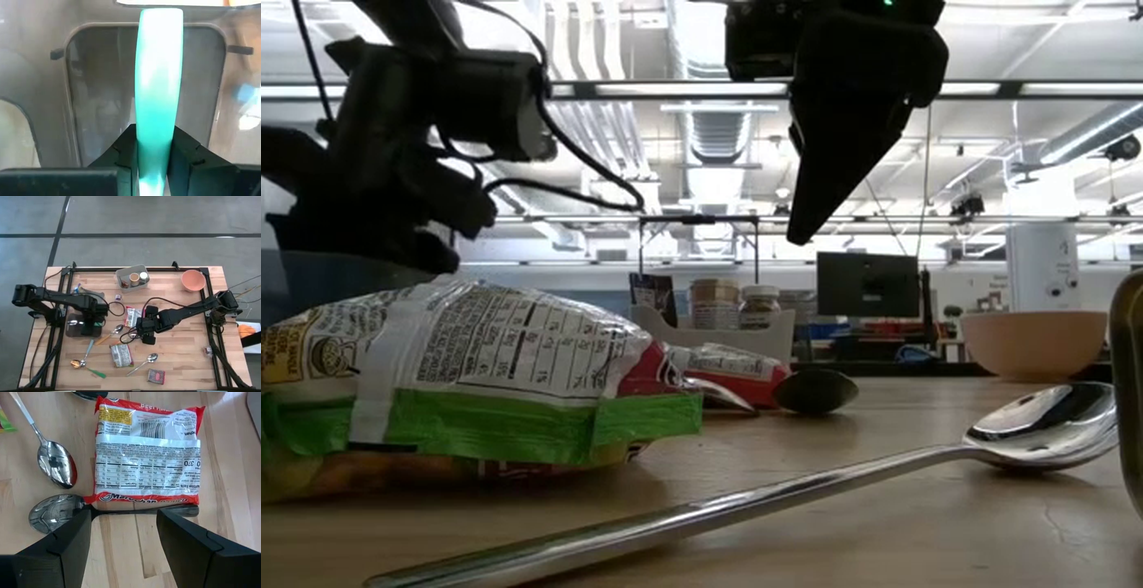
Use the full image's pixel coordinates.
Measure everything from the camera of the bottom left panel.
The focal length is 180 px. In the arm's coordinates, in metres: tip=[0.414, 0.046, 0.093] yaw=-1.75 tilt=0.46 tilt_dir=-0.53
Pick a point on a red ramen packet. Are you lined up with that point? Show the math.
Red ramen packet: pixel (147, 452)
Where the gripper would land: (106, 510)
Gap right in the picture ~ 0.040 m
Gap up in the picture ~ 0.063 m
Picture right, in the arm's axes = (cos(yaw), sin(yaw)) = (cos(-1.75), sin(-1.75)) = (-0.178, -0.984)
Picture up, in the arm's axes = (-sin(yaw), cos(yaw)) = (0.984, -0.178)
Move = gap right * picture right + gap up * picture up = 0.040 * (-0.178, -0.984) + 0.063 * (0.984, -0.178) = (0.055, -0.051) m
Target = tip + move = (0.414, 0.046) + (0.055, -0.051) = (0.469, -0.005) m
Length of the move = sqrt(0.055**2 + (-0.051)**2) = 0.075 m
Lined up (within 0.02 m)? 0.075 >= 0.02, so no
